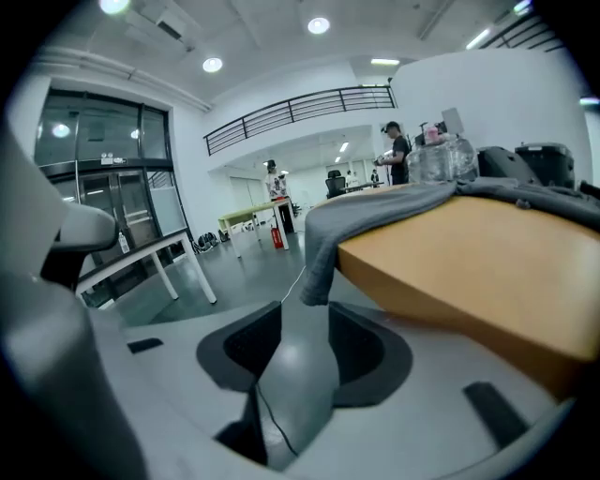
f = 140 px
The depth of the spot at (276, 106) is 3.31 meters.
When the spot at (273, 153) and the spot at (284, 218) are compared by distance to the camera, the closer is the spot at (284, 218).
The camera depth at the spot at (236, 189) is 5.78 meters.
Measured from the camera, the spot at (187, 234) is 3.57 meters away.
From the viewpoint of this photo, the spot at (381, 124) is 2.98 meters away.
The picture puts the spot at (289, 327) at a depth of 0.85 meters.
